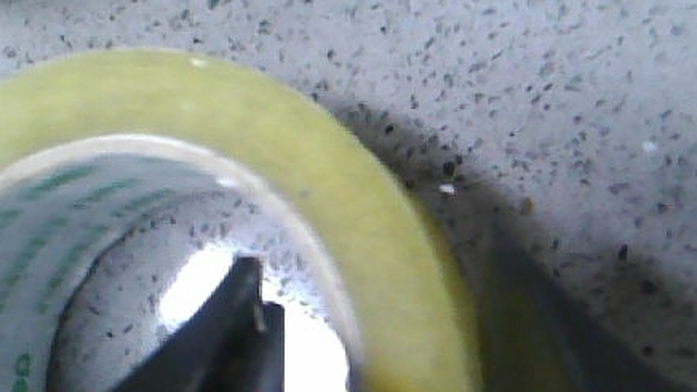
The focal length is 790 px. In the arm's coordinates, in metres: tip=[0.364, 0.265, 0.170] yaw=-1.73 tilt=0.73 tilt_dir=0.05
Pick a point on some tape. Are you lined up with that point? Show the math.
Tape: pixel (408, 258)
Where the gripper would land if lowered vertically: (382, 309)
Offset right in the picture ≈ 0.004 m
Offset up in the picture ≈ 0.007 m
Picture right, in the arm's axes = (cos(yaw), sin(yaw)) = (cos(-1.73), sin(-1.73)) = (-0.159, -0.987)
Picture up, in the arm's axes = (-sin(yaw), cos(yaw)) = (0.987, -0.159)
Move = offset right · picture right + offset up · picture up = 0.004 · (-0.159, -0.987) + 0.007 · (0.987, -0.159) = (0.006, -0.005) m
Target = tip + move = (0.364, 0.265) + (0.006, -0.005) = (0.370, 0.260) m
Distance to move = √(0.006² + (-0.005)²) = 0.008 m
Lined up (within 0.02 m)? 0.008 < 0.02, so yes
